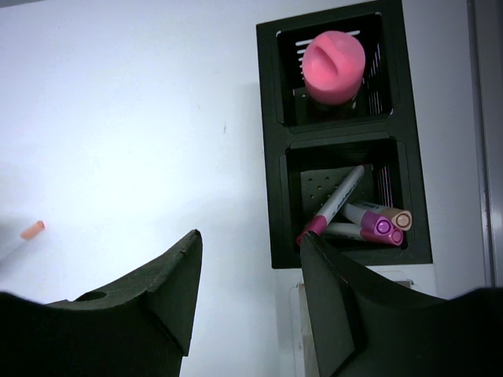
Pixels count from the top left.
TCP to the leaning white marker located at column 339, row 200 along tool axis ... 8.2 cm.
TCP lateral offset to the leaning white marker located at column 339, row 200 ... Right: 7.2 cm.
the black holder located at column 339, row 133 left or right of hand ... Right.
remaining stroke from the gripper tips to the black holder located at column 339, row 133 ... 9.2 cm.
